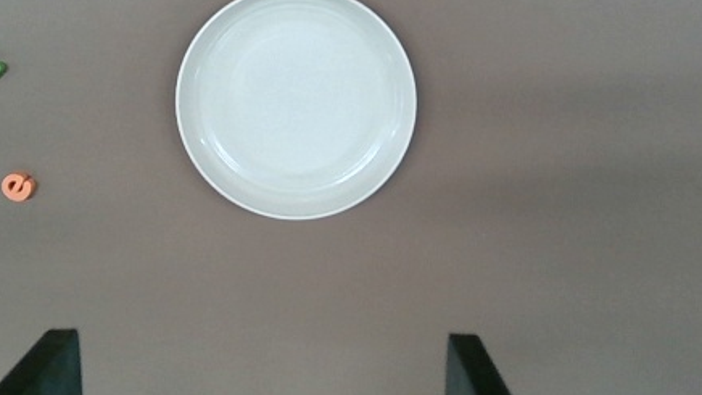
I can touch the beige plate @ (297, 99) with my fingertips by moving 0.00 m right, 0.03 m up and 0.38 m forward.
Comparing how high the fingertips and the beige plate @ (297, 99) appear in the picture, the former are lower.
